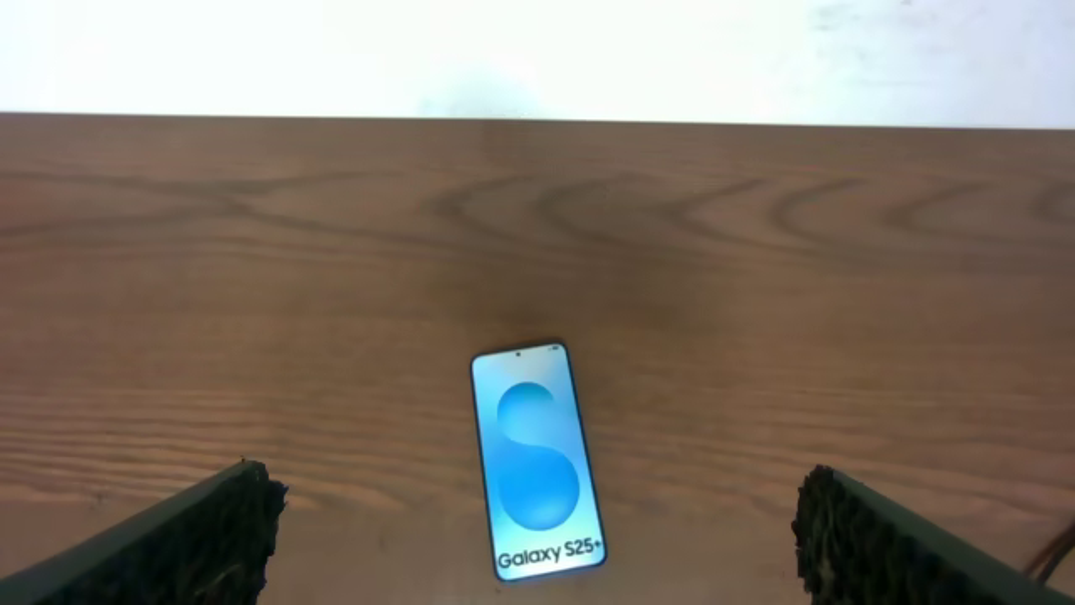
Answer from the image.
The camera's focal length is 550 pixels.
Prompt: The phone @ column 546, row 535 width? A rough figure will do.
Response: ~74 mm

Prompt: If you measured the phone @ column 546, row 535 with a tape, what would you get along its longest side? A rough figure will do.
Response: ~156 mm

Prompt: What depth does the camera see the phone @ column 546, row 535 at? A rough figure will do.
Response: ~363 mm

